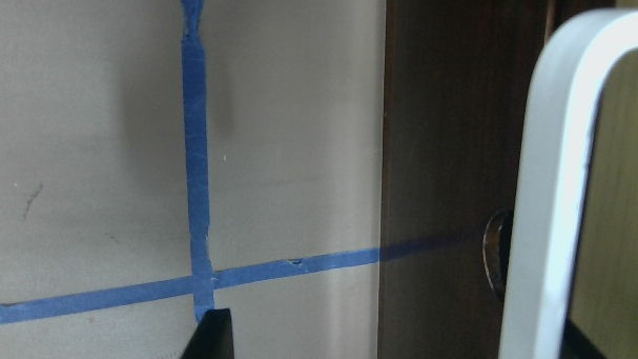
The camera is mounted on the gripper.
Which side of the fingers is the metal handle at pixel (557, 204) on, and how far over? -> 0.042 metres right
